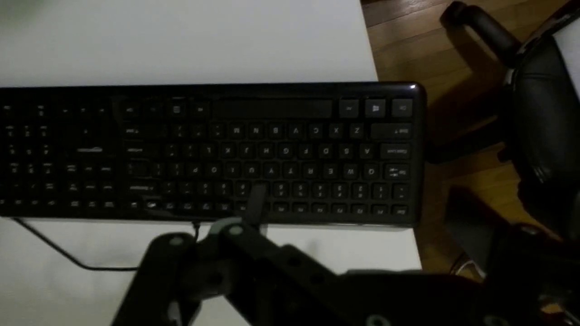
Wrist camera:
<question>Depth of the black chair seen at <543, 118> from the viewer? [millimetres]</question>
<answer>560mm</answer>
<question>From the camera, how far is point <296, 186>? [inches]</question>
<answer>12.6in</answer>
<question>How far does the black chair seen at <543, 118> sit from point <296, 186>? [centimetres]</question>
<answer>49.3cm</answer>
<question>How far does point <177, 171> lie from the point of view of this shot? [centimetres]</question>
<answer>33.2cm</answer>
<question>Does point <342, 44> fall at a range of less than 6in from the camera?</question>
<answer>no</answer>
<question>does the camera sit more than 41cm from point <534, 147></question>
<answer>yes</answer>
